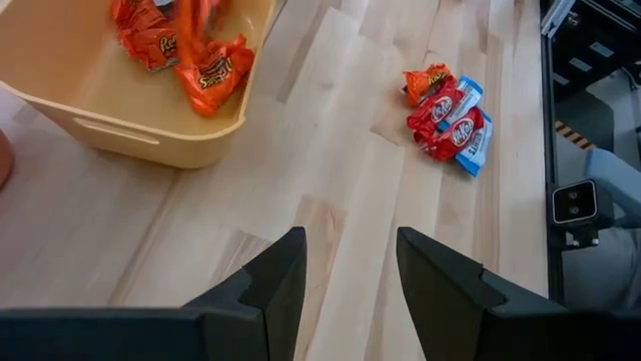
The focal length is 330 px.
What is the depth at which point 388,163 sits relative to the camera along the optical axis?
32.5cm

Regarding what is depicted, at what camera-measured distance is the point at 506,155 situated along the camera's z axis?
1.257ft

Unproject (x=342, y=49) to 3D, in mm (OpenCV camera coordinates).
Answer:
(21, -149, 360)

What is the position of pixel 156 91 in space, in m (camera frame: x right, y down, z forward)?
(-0.140, -0.077, 0.271)

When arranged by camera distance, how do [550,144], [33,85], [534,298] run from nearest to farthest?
1. [534,298]
2. [33,85]
3. [550,144]

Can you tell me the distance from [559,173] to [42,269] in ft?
1.696

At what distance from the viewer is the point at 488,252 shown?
0.327m

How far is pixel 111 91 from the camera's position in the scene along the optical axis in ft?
0.850

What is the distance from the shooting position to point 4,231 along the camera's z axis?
0.688ft

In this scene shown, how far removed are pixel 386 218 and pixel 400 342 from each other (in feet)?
0.347

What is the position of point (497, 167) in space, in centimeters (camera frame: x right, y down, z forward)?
(20.0, -1.8, 37.2)

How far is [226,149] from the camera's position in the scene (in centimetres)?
26.0

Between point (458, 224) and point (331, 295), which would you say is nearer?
point (331, 295)

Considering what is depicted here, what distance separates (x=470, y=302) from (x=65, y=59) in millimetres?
295

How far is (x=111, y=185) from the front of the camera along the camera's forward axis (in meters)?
0.239

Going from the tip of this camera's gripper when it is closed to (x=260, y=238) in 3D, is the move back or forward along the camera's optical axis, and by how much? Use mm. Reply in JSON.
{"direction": "forward", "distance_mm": 152}

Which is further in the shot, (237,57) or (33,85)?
(237,57)

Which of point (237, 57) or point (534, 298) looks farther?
point (237, 57)

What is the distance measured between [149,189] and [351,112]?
19.8 centimetres

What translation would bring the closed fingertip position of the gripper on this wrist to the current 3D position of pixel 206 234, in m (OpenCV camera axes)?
(-0.100, 0.020, 0.139)

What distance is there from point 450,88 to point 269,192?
233 mm

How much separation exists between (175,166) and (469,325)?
0.812ft

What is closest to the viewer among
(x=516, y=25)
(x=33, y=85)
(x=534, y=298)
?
(x=534, y=298)

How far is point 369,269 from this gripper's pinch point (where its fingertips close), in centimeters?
18.3

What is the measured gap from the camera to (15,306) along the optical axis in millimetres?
199

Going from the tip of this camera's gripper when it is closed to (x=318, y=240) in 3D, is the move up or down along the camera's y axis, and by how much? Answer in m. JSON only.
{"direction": "down", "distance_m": 0.029}

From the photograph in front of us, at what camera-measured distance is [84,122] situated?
191 millimetres
